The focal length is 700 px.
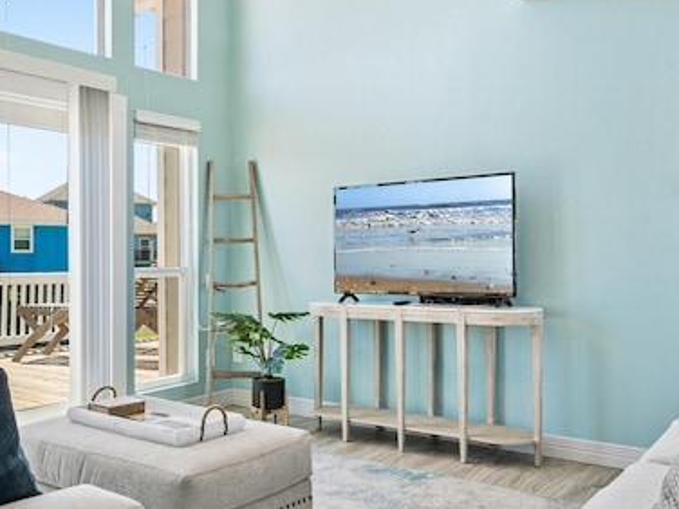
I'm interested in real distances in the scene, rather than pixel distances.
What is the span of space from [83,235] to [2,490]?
3.17m

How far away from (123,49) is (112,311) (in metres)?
1.75

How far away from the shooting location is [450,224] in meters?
4.25

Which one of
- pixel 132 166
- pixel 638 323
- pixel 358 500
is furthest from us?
pixel 132 166

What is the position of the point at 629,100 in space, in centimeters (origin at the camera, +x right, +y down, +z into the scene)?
(150, -81, 393)

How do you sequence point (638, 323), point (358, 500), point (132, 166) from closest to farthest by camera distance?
1. point (358, 500)
2. point (638, 323)
3. point (132, 166)

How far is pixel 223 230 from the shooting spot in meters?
5.36

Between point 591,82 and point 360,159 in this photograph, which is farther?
point 360,159

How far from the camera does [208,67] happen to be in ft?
17.3

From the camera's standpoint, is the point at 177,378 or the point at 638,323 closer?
the point at 638,323

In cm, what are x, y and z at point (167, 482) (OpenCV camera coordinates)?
(-55, 73, 216)

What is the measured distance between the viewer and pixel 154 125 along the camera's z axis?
475cm

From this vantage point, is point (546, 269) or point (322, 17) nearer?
point (546, 269)

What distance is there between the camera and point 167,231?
5.07 meters

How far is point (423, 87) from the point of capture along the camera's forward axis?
4.55 m

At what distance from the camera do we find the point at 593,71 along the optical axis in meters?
4.03

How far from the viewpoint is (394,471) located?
3.74 m

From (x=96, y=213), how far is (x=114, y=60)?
3.45 ft

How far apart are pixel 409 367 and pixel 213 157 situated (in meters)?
2.15

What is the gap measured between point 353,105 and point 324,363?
1.79m

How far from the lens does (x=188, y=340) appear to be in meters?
5.17

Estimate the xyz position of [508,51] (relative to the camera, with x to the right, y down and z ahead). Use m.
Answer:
(0.97, -1.19, 4.27)

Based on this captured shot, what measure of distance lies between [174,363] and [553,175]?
2.89 metres
